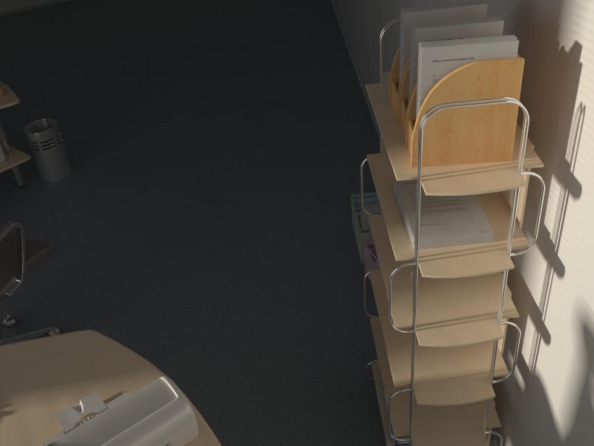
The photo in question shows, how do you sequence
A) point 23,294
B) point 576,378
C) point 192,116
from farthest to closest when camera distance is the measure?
1. point 192,116
2. point 23,294
3. point 576,378

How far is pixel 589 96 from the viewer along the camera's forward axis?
1443mm

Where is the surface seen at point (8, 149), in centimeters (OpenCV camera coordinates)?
(-186, -47, 419)

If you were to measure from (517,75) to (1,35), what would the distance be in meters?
6.87

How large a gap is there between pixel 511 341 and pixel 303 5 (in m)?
5.61

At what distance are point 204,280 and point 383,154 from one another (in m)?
1.60

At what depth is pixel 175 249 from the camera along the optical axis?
145 inches

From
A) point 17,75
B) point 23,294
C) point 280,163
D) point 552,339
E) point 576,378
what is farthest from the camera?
point 17,75

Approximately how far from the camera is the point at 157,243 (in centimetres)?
374

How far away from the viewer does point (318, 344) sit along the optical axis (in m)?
3.02

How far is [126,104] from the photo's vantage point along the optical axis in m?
5.33

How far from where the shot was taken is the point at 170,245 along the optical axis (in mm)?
3720

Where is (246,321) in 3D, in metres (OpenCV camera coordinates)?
(-0.25, 0.48, 3.17)

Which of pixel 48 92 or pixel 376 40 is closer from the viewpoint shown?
pixel 376 40

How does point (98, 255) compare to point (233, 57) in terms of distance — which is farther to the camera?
point (233, 57)

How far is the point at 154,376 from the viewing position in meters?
1.97

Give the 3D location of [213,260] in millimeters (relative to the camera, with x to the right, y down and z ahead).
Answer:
(-460, 204, 3580)

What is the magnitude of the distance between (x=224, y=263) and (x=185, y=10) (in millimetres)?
4557

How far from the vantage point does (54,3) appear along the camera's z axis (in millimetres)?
7821

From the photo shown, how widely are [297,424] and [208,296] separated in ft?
3.03

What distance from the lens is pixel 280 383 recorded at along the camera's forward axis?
2847 millimetres

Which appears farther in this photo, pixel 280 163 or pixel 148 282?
pixel 280 163

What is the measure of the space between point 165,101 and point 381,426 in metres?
3.52
